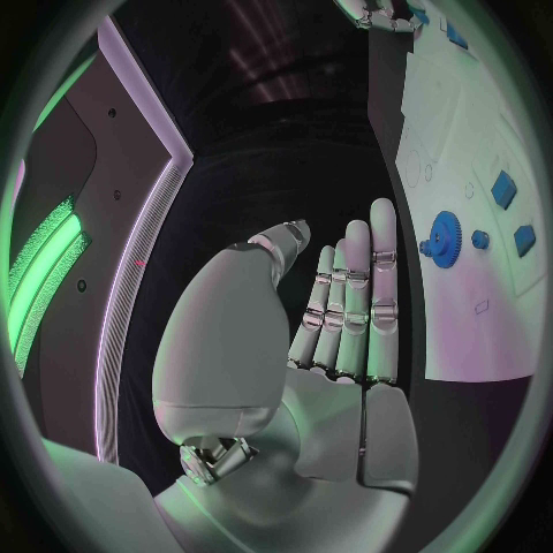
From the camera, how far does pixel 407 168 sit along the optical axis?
0.797 ft

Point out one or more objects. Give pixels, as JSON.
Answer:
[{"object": "gear", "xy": [442, 242]}]
